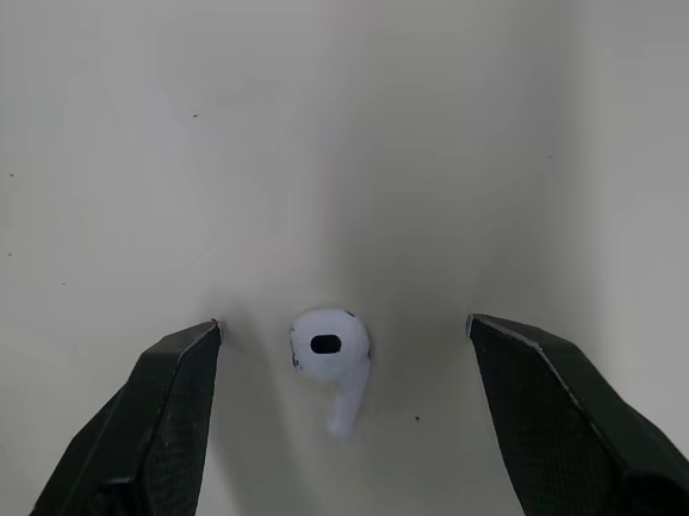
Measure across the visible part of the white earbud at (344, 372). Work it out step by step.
Physical span ≈ 1.5 cm
Endpoints: (302, 372), (370, 372)
Span in the image = 370 − 302 = 68 px
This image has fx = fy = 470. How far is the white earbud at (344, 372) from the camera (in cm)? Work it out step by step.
Depth = focal length × physical span / span in the image = 470 × 1.5 / 68 = 10.4 cm
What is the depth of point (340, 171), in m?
0.093
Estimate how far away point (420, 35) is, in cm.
8.6
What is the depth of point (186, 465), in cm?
7.4
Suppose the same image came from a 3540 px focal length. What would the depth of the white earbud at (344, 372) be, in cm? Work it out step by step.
Depth = focal length × physical span / span in the image = 3540 × 1.5 / 68 = 78.1 cm
